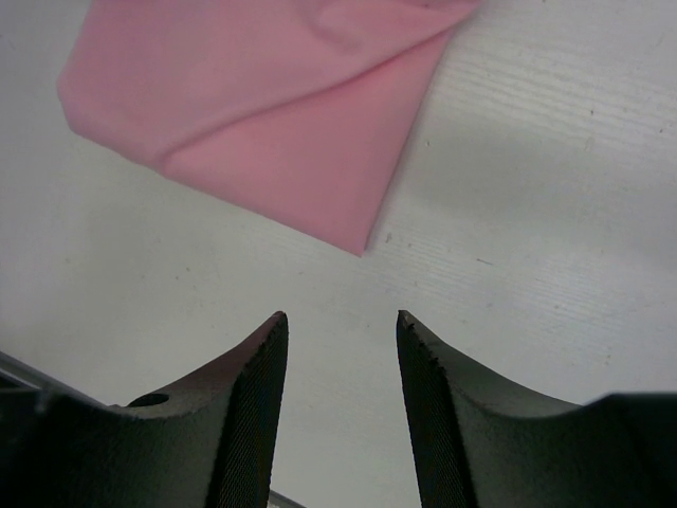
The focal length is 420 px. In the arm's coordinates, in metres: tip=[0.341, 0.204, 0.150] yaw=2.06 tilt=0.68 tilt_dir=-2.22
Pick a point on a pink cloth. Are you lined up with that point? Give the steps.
Pink cloth: at (276, 106)
Spot straight below the gripper: (412, 236)
Error right in the image: about -0.088 m
Error up in the image: about 0.082 m
Image right, in the arm's axes = (cos(yaw), sin(yaw)) = (cos(2.06), sin(2.06)) = (-0.470, 0.883)
Image up, in the arm's axes = (-sin(yaw), cos(yaw)) = (-0.883, -0.470)
Move = error right * image right + error up * image up = -0.088 * (-0.470, 0.883) + 0.082 * (-0.883, -0.470) = (-0.031, -0.116) m
Goal = tip + move = (0.341, 0.204) + (-0.031, -0.116) = (0.310, 0.088) m
Length of the move = sqrt((-0.031)^2 + (-0.116)^2) = 0.120 m
Lined up (within 0.02 m)? 0.120 >= 0.02, so no
